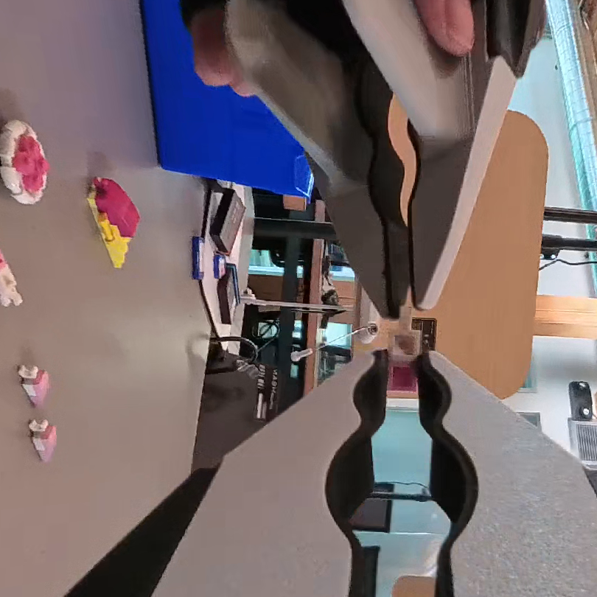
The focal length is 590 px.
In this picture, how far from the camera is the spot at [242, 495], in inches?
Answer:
3.5 inches
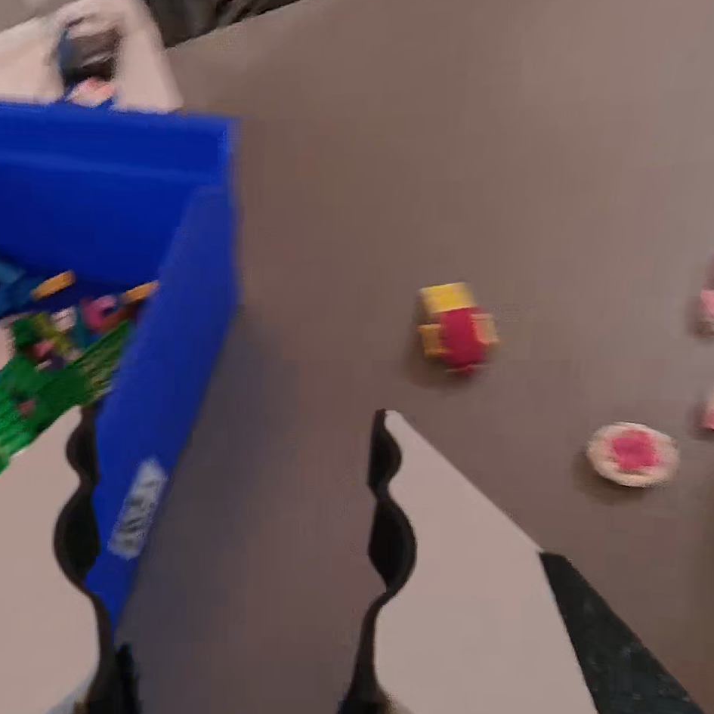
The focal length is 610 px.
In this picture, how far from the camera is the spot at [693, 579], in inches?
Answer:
10.2 inches
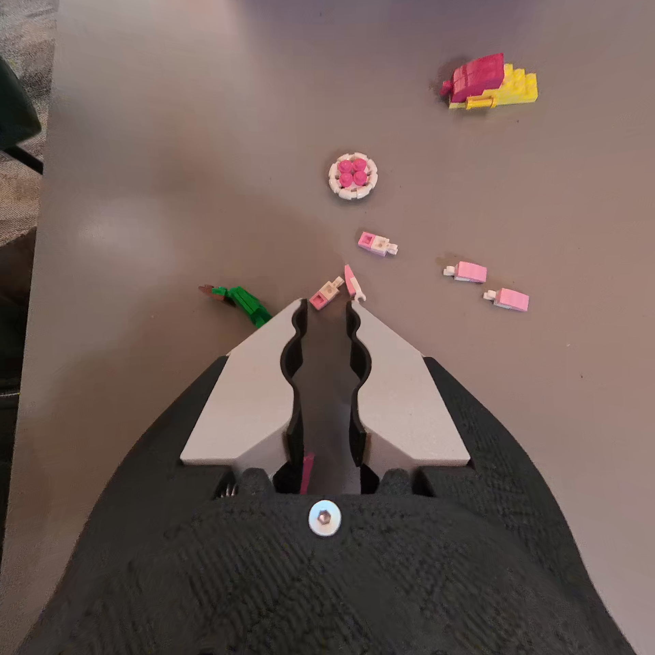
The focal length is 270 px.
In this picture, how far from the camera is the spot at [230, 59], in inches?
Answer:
7.6 inches
